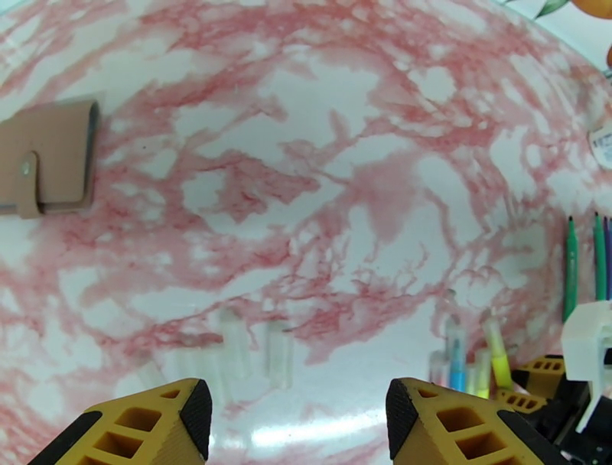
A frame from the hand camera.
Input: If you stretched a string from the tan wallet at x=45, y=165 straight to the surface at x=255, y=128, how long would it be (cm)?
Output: 15
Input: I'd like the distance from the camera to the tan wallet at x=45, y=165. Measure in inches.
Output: 6
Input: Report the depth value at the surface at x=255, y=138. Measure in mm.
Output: 208
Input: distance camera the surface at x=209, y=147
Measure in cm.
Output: 20
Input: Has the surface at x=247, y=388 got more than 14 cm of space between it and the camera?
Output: Yes
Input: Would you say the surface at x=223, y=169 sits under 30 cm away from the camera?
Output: Yes
